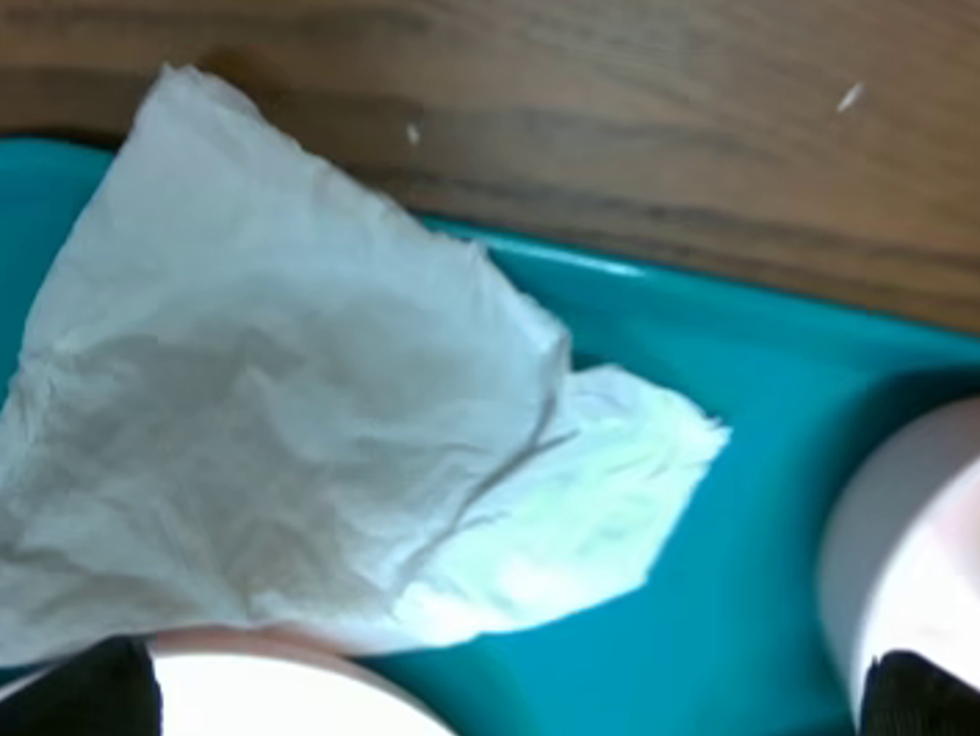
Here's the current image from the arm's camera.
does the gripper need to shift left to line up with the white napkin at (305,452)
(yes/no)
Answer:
yes
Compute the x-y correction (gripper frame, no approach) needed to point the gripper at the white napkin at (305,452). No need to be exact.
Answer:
Move 0.05 meters to the left and 0.04 meters down.
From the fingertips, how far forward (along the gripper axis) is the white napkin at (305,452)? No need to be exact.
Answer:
Roughly 0.11 meters ahead of the tips.
